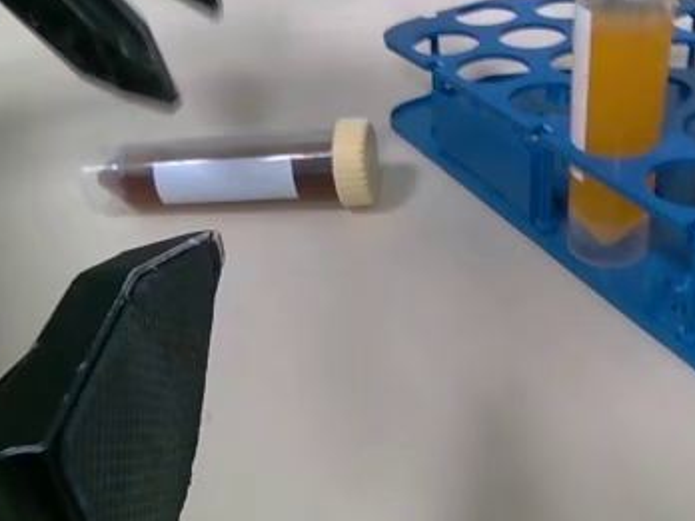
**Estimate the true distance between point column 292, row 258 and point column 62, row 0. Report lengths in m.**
0.113

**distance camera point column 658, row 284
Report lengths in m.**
0.240

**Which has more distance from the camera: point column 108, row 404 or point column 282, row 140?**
point column 282, row 140

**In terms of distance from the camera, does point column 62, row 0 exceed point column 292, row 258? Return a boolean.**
False

